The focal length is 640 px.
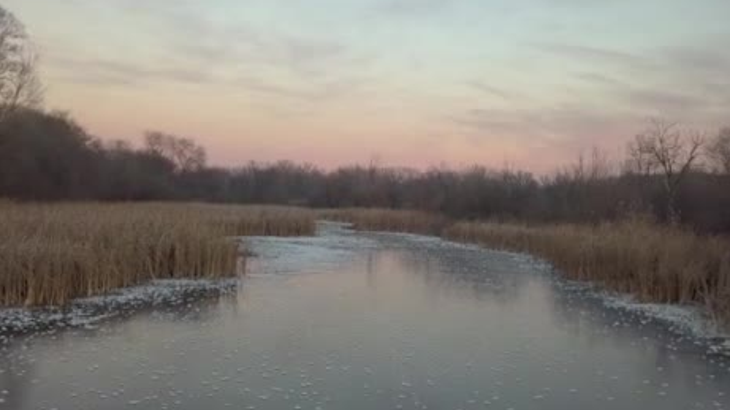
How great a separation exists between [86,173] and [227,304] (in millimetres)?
28073

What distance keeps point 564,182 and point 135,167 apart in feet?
95.2

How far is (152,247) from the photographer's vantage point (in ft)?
42.9

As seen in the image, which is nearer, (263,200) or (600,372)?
(600,372)

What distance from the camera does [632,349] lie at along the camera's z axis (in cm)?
790

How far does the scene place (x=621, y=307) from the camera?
36.0ft

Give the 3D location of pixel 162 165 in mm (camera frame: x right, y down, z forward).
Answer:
(-18382, -3606, 59573)

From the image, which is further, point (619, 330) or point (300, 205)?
point (300, 205)

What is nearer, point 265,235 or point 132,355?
point 132,355

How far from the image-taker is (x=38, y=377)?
6.16 metres

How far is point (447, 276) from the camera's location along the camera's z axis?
14608 millimetres

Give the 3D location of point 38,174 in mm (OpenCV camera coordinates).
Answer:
(-15026, -1392, 30569)

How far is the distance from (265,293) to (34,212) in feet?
20.2

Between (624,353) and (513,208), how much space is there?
24.2 metres

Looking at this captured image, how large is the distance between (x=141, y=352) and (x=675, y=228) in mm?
12841

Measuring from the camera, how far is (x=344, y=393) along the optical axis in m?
5.76

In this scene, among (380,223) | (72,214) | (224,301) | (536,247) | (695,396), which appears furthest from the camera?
(380,223)

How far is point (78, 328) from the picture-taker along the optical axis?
833cm

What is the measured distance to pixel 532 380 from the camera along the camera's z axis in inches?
249

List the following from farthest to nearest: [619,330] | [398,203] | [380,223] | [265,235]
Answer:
[398,203] → [380,223] → [265,235] → [619,330]

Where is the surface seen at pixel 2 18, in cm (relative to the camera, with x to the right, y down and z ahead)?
(-1332, -688, 2442)

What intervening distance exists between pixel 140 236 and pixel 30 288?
3426 mm

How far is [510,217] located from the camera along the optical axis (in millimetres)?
28912
